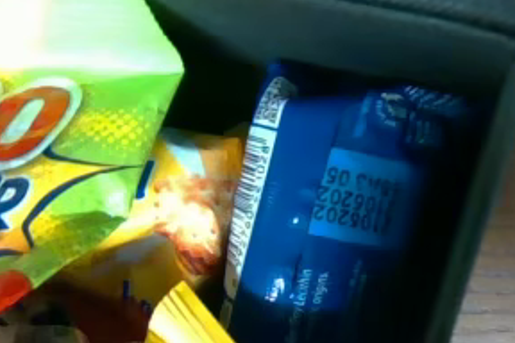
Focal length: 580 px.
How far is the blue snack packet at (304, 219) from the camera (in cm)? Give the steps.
Real size ≈ 3.4 cm
Opposite edges: (239, 191), (403, 262)
Size in the image = √((403 - 239)² + (262 - 191)²) = 179 px
Depth = focal length × real size / size in the image = 580 × 3.4 / 179 = 11.0 cm
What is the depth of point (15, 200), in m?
0.108
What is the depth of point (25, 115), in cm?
11.4
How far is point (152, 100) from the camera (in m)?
0.115
